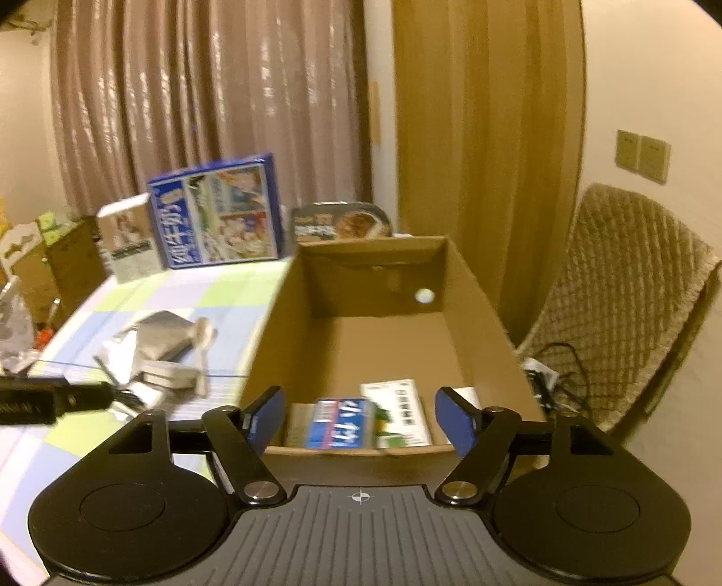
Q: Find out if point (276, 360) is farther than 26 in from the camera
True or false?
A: false
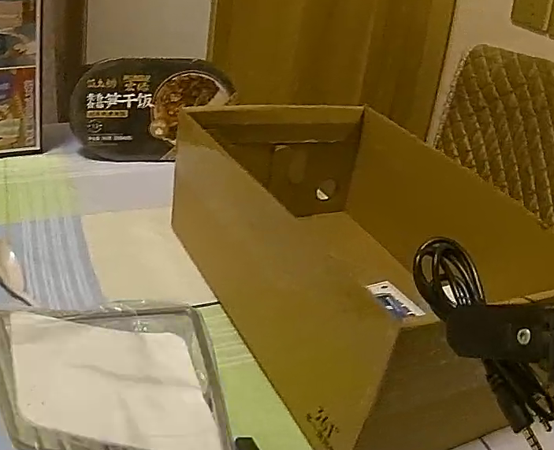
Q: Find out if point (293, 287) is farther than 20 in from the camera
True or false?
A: false
